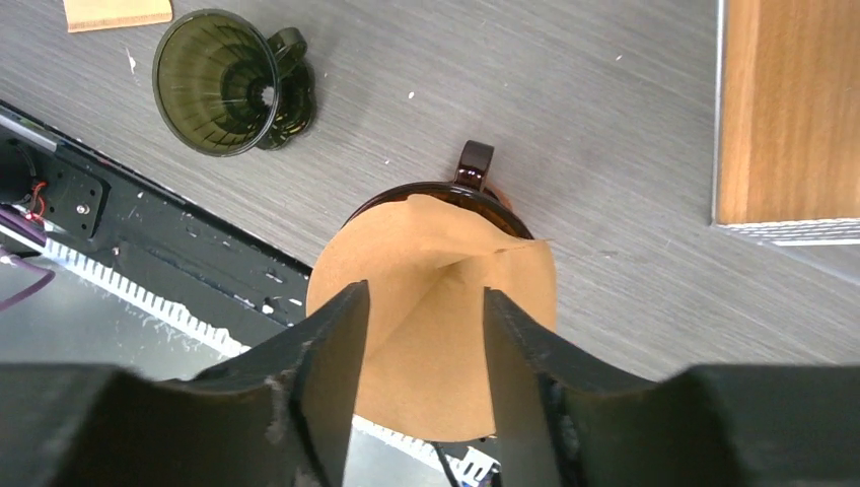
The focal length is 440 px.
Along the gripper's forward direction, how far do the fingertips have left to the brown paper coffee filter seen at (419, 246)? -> Around 2.4 cm
